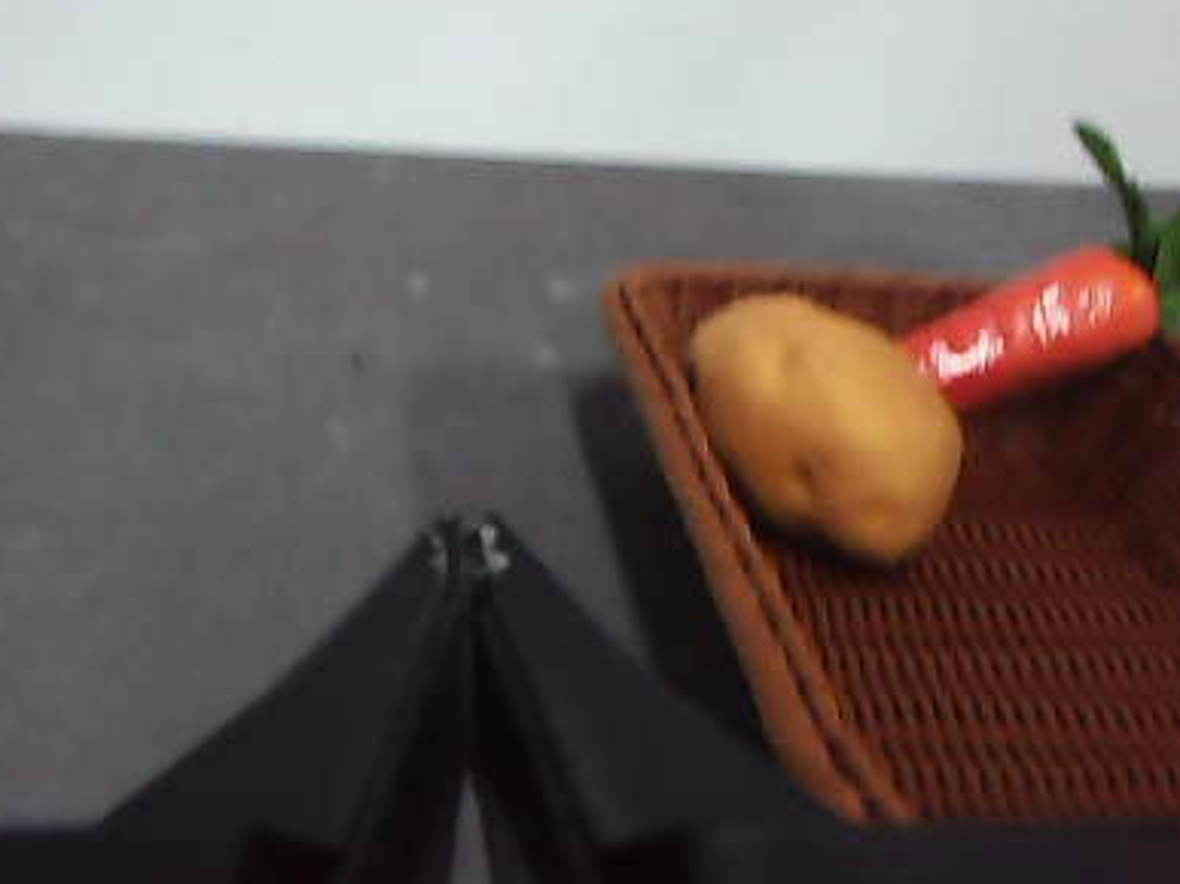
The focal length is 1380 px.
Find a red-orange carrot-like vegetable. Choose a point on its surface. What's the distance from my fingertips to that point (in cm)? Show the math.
Where the fingertips would meet: pixel (467, 561), depth ≈ 13.3 cm
Red-orange carrot-like vegetable: pixel (1077, 309), depth ≈ 45.4 cm
Forward = object depth - fingertip depth = 45.4 - 13.3 = 32.1 cm
Right of the fingertips ≈ 19.9 cm
Down from the fingertips ≈ -1.8 cm
Straight-line distance = √(forward² + right² + down²) = √(32.1² + 19.9² + (-1.8)²) = 37.8 cm
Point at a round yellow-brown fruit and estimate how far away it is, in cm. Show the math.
Pixel: (821, 416)
Edges: (722, 309), (928, 534)
Apparent size = √((928 - 722)² + (534 - 309)²) = 305 px
Real size ≈ 8.9 cm
Distance = focal length × real size / apparent size = 1380 × 8.9 / 305 = 40.3 cm
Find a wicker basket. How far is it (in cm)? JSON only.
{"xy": [1154, 617], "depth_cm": 40.3}
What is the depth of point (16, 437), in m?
0.457
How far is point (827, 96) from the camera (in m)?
0.790
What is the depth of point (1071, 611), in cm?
40.4
